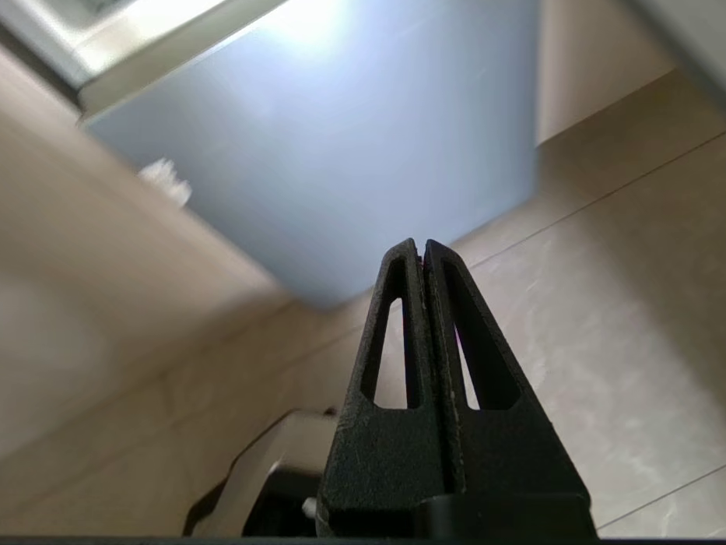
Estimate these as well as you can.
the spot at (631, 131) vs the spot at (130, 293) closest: The spot at (130, 293)
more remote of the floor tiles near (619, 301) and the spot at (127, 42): The floor tiles near (619, 301)
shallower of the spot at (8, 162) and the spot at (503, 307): The spot at (8, 162)
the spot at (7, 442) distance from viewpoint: 132.7 cm
